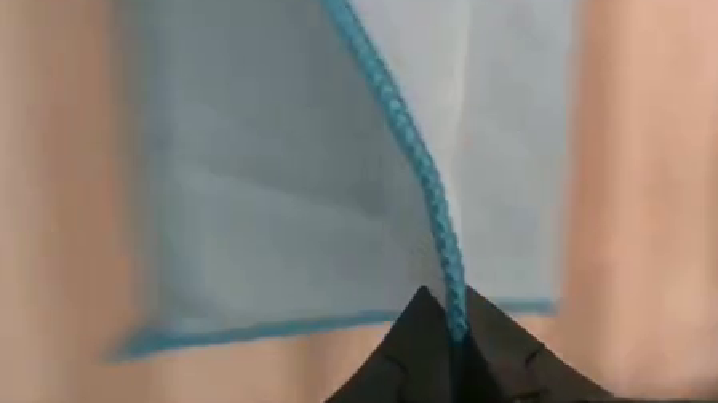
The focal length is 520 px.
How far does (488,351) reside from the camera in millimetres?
74

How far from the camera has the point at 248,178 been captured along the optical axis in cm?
21.4

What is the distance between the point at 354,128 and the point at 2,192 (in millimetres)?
133

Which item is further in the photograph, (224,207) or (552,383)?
(224,207)

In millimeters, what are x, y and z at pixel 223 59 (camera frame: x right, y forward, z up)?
(-52, 206, 55)

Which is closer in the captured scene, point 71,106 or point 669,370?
point 71,106

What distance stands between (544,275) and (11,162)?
232mm

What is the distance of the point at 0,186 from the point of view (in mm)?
193

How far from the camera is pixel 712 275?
28.5cm

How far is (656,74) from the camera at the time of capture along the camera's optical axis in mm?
257

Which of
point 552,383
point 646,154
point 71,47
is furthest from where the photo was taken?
point 646,154

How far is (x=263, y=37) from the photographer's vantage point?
0.208 metres

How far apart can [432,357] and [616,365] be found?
250 mm

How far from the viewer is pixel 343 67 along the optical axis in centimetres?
21.8

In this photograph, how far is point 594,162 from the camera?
0.835 feet

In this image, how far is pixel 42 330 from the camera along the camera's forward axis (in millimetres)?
202

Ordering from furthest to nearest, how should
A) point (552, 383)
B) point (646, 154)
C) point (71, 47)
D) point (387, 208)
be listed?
point (646, 154) → point (387, 208) → point (71, 47) → point (552, 383)

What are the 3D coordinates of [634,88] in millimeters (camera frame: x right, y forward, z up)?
(138, 255, 57)

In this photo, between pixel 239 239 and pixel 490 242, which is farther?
pixel 490 242

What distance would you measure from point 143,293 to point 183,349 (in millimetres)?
28

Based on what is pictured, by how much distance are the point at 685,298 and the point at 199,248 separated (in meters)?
0.260

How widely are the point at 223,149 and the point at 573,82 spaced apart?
16.5 centimetres

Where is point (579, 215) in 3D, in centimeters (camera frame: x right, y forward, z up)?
(11.1, 25.6, -0.7)
